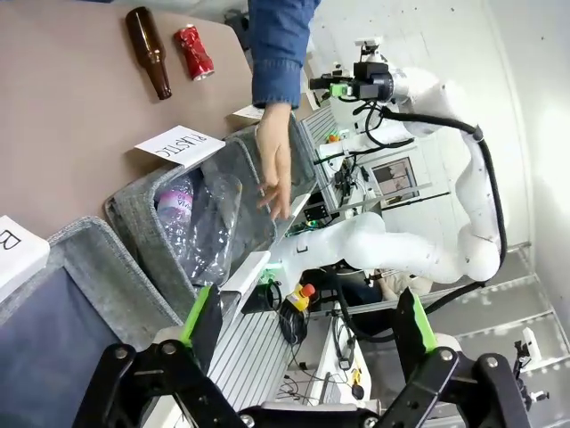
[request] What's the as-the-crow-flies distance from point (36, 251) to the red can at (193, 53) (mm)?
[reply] around 559 mm
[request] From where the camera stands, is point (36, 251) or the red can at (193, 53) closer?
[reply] point (36, 251)
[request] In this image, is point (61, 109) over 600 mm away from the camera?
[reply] nope
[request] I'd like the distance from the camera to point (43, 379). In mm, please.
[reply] around 252 mm
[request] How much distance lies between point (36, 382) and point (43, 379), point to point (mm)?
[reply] around 9 mm
